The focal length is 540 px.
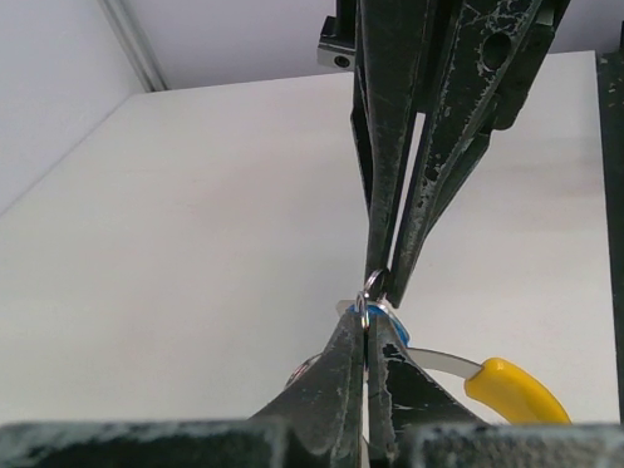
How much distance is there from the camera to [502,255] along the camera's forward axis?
422 mm

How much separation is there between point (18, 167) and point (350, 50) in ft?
2.21

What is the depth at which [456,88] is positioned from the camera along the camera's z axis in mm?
141

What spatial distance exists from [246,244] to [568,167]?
0.31 m

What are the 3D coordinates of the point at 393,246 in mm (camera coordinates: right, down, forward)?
(25, 4, 162)

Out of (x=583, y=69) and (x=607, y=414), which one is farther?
(x=583, y=69)

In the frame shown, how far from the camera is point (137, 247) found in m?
0.58

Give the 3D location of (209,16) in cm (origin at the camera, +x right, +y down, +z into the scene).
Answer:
(-15.1, -32.5, 85.3)

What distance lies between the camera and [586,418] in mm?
302

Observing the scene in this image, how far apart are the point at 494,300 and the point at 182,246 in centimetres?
31.5

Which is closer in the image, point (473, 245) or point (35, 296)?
point (473, 245)

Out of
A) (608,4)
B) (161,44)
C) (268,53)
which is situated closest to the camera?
(608,4)

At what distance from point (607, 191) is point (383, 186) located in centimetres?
37.8

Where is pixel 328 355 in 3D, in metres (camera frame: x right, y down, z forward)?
(0.003, 0.025, 0.109)

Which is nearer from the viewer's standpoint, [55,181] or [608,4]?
[608,4]

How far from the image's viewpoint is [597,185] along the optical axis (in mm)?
453

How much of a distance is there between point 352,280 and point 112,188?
380mm

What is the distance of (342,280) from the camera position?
1.491ft

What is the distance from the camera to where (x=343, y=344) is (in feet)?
0.38

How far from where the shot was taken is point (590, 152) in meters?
0.49

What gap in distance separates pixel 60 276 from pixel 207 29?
46.7cm

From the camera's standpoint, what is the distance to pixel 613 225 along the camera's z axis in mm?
418

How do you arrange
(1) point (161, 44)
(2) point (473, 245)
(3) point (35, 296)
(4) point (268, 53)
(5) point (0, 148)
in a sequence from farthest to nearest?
(1) point (161, 44), (4) point (268, 53), (5) point (0, 148), (3) point (35, 296), (2) point (473, 245)
